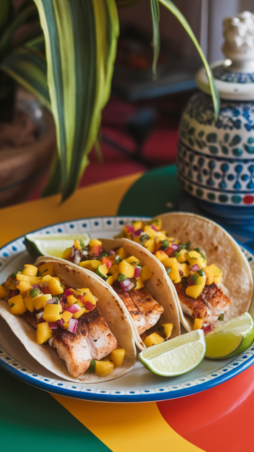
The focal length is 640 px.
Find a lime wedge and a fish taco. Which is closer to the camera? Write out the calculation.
Lime wedge: pixel (175, 355), depth ≈ 52.2 cm
Fish taco: pixel (197, 267), depth ≈ 60.2 cm
Depths: 52.2 < 60.2
Closer: lime wedge
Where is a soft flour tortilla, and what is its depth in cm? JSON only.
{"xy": [214, 254], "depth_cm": 65.6}
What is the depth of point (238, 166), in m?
0.694
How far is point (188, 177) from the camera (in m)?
0.738
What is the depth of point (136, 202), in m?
0.816
